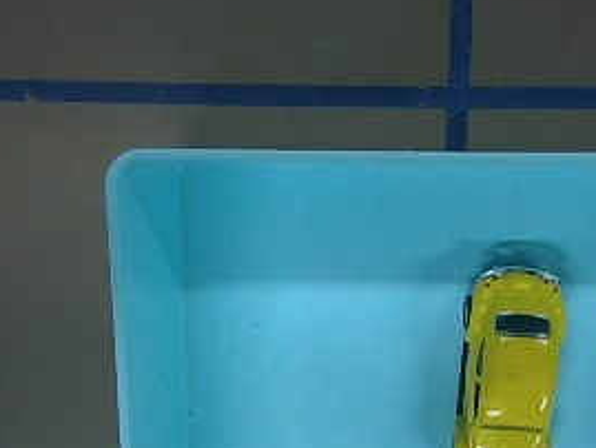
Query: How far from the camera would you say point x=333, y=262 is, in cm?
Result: 50cm.
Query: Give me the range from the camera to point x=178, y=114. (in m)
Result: 0.50m.
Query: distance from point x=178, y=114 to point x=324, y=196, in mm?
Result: 80mm.
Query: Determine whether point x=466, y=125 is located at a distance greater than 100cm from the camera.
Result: Nope.
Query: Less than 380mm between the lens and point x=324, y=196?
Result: Nope.
